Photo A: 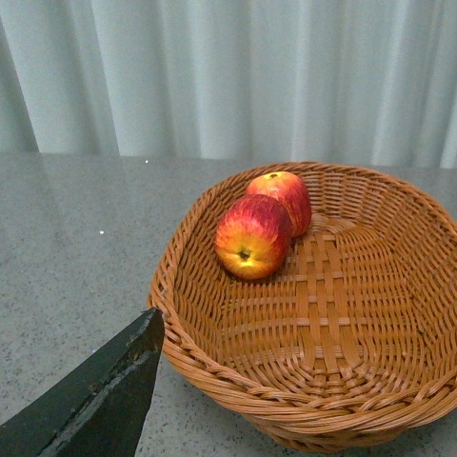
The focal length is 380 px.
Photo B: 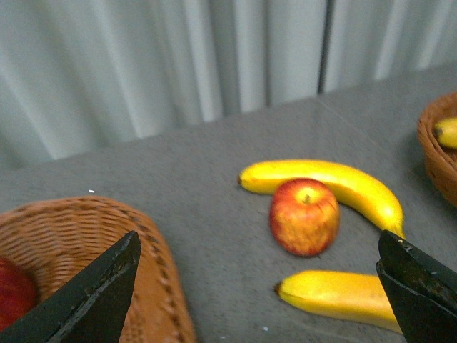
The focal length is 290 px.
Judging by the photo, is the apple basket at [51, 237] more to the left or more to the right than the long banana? left
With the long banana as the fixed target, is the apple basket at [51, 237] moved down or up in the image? down
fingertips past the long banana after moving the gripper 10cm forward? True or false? true
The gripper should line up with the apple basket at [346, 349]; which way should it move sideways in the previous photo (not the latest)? right
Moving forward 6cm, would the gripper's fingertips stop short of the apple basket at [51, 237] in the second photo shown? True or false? true
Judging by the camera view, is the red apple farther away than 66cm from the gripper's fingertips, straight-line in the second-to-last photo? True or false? false
